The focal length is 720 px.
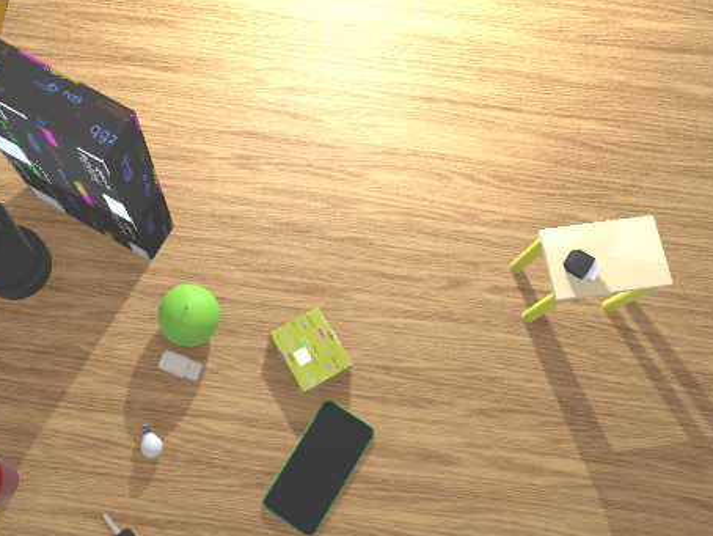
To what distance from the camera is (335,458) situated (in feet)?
2.904

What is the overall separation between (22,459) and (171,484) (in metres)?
0.189

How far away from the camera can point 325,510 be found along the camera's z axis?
2.841ft

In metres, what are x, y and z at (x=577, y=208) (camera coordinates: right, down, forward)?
(0.294, -0.079, 1.034)

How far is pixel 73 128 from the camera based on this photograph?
25.48 inches

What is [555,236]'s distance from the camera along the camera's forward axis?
87.5cm

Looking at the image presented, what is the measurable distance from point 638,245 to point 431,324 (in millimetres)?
256

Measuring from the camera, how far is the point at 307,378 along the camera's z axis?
0.891 metres

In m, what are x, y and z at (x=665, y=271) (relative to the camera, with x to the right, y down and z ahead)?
(0.346, 0.005, 0.879)

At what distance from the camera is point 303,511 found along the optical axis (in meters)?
0.862

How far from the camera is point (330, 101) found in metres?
1.038

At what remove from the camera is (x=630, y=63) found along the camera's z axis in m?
1.111

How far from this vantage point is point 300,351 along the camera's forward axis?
90.0cm

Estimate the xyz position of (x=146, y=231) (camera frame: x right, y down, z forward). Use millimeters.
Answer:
(-256, -44, 859)
